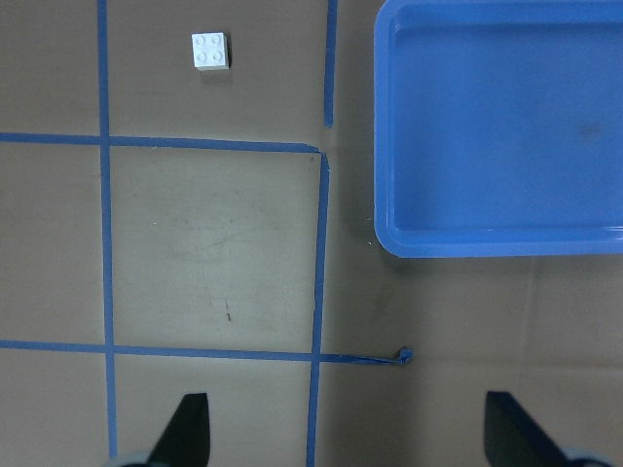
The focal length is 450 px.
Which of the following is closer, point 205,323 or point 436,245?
point 436,245

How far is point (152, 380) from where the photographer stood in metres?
0.536

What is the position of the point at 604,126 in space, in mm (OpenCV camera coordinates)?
(312, -115, 485)

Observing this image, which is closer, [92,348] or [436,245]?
[436,245]

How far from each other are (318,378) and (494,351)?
0.209m

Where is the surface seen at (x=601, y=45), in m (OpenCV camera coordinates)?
(0.301, -0.198, 0.472)

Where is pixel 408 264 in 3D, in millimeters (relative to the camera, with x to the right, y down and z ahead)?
(105, 36, 512)

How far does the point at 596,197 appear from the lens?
497 mm

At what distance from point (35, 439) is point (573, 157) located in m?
0.712

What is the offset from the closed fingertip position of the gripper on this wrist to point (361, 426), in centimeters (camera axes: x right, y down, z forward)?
(4.3, 17.5, 38.2)

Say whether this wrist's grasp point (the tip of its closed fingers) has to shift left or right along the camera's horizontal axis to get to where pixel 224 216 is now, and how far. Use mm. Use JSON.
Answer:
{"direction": "left", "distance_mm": 115}

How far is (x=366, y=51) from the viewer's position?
1.568 ft

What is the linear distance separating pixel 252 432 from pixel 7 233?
1.206ft

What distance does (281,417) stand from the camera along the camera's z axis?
1.777 feet

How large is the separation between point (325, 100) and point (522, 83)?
8.28 inches

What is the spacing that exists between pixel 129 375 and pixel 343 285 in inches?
10.85

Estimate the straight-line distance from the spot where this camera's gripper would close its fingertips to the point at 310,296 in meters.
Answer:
0.359

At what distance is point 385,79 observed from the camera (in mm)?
450

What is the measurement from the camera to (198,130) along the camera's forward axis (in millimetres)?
493

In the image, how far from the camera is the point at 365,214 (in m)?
0.504

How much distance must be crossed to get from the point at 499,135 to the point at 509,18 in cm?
11.9

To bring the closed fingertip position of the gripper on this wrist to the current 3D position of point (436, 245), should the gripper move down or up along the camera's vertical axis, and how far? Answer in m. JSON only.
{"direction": "up", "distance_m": 0.045}

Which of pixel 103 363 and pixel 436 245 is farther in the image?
pixel 103 363

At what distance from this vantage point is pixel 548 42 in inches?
18.61

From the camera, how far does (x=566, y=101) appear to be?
482 mm
